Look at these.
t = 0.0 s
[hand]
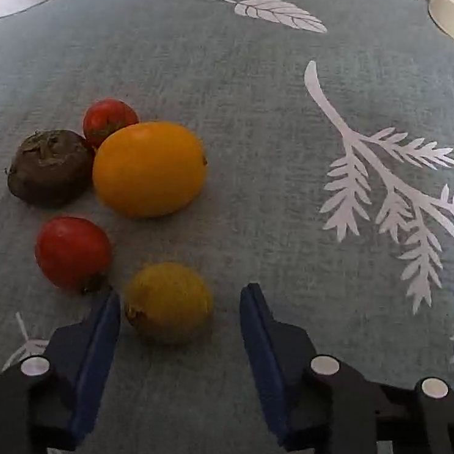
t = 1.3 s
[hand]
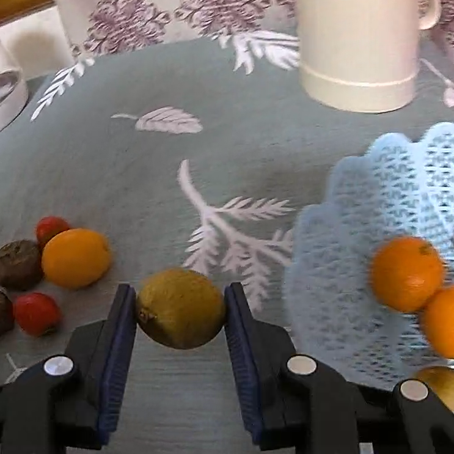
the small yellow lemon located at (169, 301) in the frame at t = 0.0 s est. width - 0.03 m
